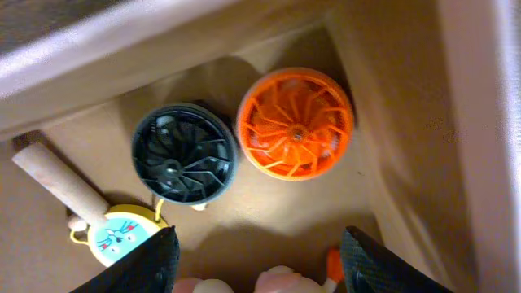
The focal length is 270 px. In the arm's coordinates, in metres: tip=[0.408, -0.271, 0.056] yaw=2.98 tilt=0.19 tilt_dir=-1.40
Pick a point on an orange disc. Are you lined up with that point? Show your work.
Orange disc: pixel (295, 113)
Where the gripper would land: (267, 175)
Gap right in the picture ≈ 0.014 m
Gap up in the picture ≈ 0.040 m
Picture right, in the arm's axes = (cos(yaw), sin(yaw)) = (cos(2.98), sin(2.98)) = (-0.987, 0.161)
Picture up, in the arm's axes = (-sin(yaw), cos(yaw)) = (-0.161, -0.987)
Move = gap right * picture right + gap up * picture up = 0.014 * (-0.987, 0.161) + 0.040 * (-0.161, -0.987) = (-0.020, -0.037) m
Goal = tip + move = (0.408, -0.271) + (-0.020, -0.037) = (0.388, -0.308) m
Length of the move = sqrt((-0.020)^2 + (-0.037)^2) = 0.042 m
Lined up (within 0.02 m)? 0.042 >= 0.02, so no
